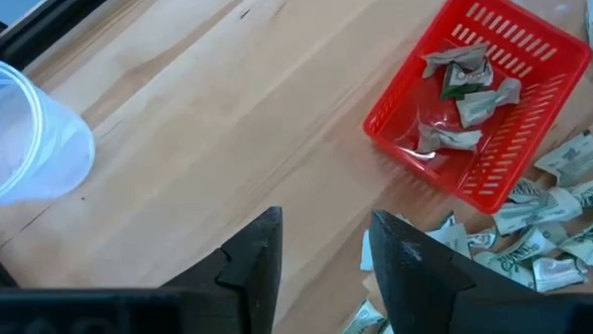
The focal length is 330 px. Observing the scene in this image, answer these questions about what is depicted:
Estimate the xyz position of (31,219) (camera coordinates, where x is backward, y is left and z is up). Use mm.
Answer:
(-293, 238, -47)

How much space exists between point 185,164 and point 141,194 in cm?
4.6

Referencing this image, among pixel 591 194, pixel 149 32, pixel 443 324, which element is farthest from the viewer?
pixel 149 32

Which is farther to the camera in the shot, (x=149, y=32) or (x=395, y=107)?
(x=149, y=32)

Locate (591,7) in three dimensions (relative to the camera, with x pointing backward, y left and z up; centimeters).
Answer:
(-30.5, -28.0, 15.1)

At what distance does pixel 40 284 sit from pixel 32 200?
7.5 centimetres

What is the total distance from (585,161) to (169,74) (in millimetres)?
386

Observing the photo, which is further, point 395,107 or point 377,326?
point 395,107

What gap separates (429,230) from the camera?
28.2cm

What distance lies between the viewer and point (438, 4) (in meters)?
0.315

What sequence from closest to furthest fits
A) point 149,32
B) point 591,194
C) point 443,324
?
point 443,324
point 591,194
point 149,32

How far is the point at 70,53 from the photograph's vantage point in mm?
316

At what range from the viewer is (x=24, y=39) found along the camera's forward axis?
308 mm

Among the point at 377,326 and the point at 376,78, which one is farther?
the point at 376,78

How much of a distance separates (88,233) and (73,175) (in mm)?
53

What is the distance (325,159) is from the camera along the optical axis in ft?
0.968

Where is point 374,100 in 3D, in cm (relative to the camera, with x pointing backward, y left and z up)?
(-30.2, -7.2, 6.2)

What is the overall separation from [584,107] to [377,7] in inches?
8.37

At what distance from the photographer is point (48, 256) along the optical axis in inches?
11.31

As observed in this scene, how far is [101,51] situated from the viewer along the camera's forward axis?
0.316 m

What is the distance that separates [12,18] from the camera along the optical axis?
317mm

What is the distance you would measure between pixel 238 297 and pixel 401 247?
45 mm

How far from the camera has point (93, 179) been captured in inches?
11.71
